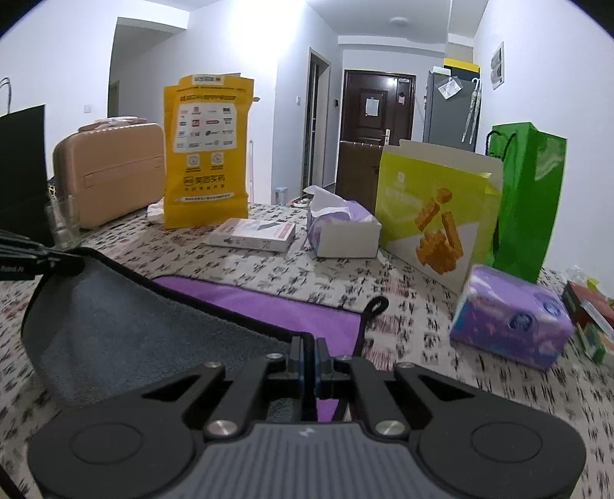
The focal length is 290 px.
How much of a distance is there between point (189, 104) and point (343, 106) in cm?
449.3

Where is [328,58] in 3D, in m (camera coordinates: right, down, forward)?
(0.271, -3.115, 3.197)

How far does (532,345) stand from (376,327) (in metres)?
0.17

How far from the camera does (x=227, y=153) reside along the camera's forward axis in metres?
0.49

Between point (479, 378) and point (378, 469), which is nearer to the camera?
point (378, 469)

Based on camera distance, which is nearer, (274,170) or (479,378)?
(479,378)

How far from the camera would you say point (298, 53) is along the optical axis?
97.60 inches

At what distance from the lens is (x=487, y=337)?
0.817 ft

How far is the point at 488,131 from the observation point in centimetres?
182.2

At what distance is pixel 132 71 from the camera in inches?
104.26

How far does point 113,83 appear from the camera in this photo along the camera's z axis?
9.289ft

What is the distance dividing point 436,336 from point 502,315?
7.7cm

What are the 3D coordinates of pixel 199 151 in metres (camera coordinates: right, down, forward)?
(-0.199, -0.227, 0.453)

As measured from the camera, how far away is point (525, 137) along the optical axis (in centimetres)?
28.0

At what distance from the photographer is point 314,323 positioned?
289 mm

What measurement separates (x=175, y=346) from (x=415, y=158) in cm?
40.0

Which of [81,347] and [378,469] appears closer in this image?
[378,469]

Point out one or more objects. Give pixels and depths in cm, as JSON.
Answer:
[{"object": "tissue packs", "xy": [510, 323], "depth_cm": 22.9}, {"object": "flat white box", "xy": [251, 234], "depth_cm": 45.2}]
